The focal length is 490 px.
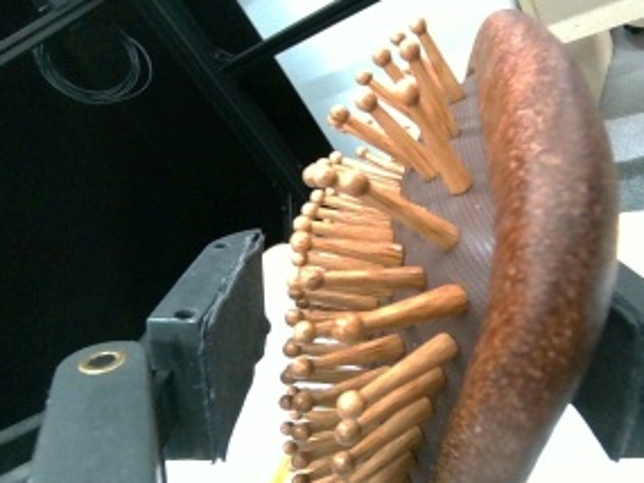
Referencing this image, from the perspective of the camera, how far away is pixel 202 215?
1.463 metres

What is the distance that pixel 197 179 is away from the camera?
145.2cm

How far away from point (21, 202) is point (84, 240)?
16.2cm

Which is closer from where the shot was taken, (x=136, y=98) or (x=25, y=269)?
(x=25, y=269)

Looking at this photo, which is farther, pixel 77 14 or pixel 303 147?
pixel 303 147

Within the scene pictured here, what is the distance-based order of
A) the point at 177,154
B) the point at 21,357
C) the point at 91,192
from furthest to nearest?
the point at 177,154, the point at 91,192, the point at 21,357

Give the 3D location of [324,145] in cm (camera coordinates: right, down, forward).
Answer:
(1.0, -28.4, 145.1)

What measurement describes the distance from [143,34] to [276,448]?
129.8 centimetres

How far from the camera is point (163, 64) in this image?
1390mm

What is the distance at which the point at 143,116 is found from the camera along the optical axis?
136.4cm

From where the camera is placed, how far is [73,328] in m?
1.251

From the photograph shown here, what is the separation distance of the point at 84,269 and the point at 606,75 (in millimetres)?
1628

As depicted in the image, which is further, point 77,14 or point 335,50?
point 335,50

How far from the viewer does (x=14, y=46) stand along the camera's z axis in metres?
1.138

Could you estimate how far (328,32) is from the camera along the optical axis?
1417mm

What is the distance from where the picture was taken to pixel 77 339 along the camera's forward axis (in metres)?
1.258

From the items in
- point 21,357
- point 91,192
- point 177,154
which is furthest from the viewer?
point 177,154

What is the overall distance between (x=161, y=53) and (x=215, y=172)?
35.6 centimetres

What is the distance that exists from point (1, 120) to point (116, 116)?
10.09 inches

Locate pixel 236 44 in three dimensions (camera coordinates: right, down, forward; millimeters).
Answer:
(-225, -526, 1313)

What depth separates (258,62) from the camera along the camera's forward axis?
127.2cm

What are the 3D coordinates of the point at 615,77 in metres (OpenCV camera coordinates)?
(0.920, -0.513, 1.461)

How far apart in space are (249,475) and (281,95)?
1190 mm
